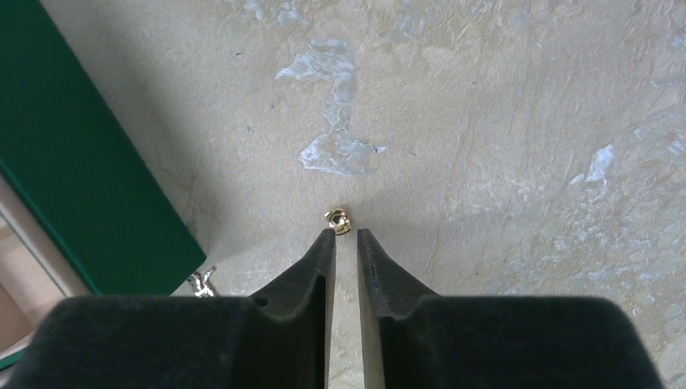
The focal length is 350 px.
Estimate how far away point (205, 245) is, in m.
0.17
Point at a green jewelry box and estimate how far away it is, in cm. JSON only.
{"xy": [79, 182], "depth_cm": 12.7}
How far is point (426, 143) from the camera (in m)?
0.15
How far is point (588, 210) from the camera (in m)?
0.15
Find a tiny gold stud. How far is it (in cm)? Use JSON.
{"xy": [336, 216], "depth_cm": 16.4}
